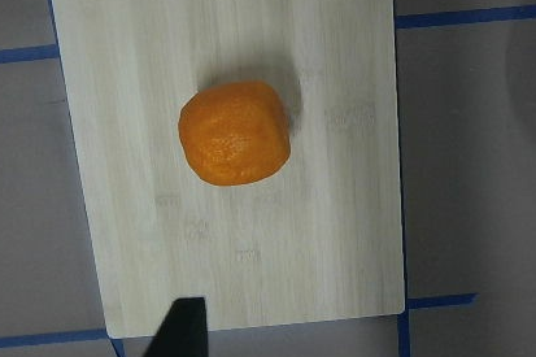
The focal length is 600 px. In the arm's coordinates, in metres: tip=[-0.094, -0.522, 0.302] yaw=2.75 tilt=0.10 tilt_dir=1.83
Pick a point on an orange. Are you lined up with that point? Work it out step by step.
Orange: at (232, 123)
Spot straight below the gripper: (333, 98)
Error right in the image ≈ -0.069 m
Error up in the image ≈ -0.001 m
Image right, in the arm's axes = (cos(yaw), sin(yaw)) = (cos(2.75), sin(2.75)) = (-0.924, 0.382)
Image up, in the arm's axes = (-sin(yaw), cos(yaw)) = (-0.382, -0.924)
Move = error right * image right + error up * image up = -0.069 * (-0.924, 0.382) + (-0.001) * (-0.382, -0.924) = (0.064, -0.025) m
Target = tip + move = (-0.094, -0.522) + (0.064, -0.025) = (-0.030, -0.547) m
Length of the move = sqrt(0.064^2 + (-0.025)^2) = 0.069 m
Lined up (within 0.02 m)? 0.069 >= 0.02, so no
